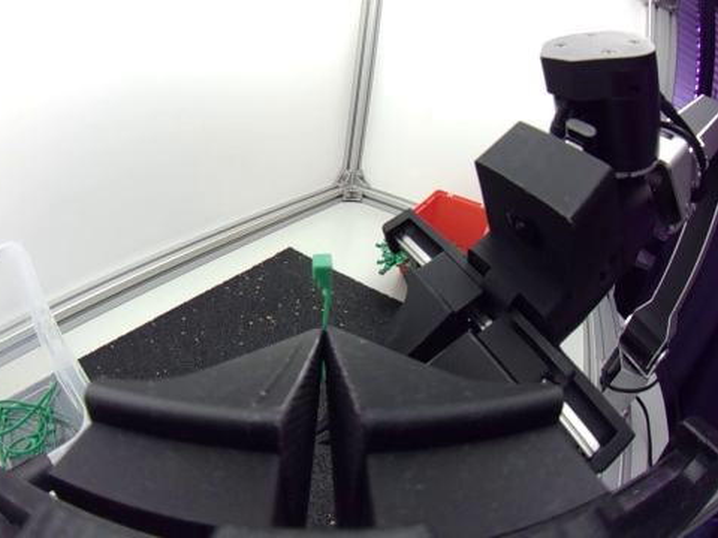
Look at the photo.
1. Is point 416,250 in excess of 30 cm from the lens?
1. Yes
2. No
2. No
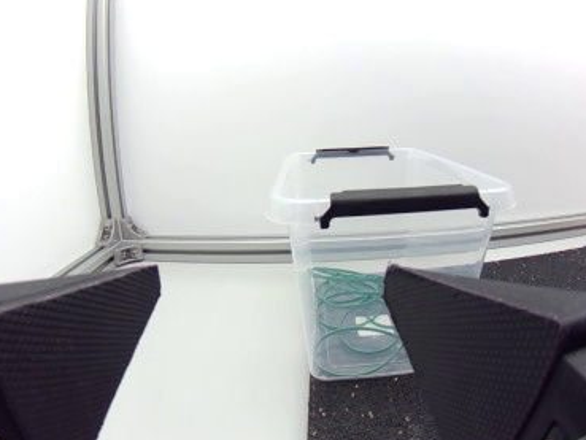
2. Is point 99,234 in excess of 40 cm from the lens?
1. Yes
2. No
1. Yes
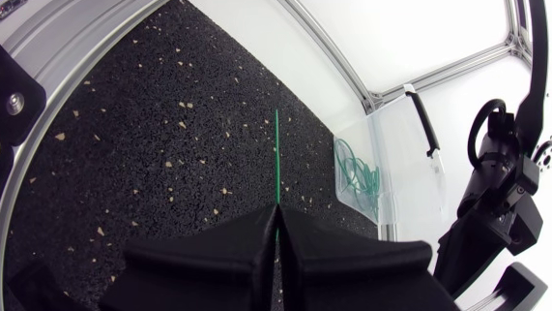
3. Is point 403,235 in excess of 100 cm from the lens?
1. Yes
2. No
2. No
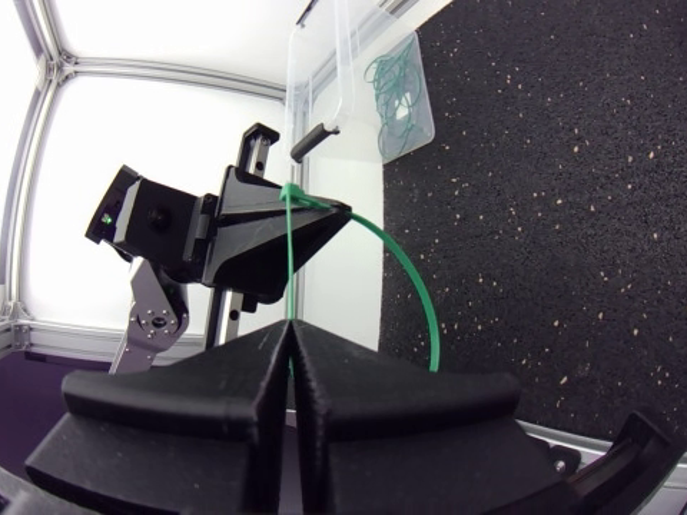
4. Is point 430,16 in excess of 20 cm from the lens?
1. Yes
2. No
1. Yes
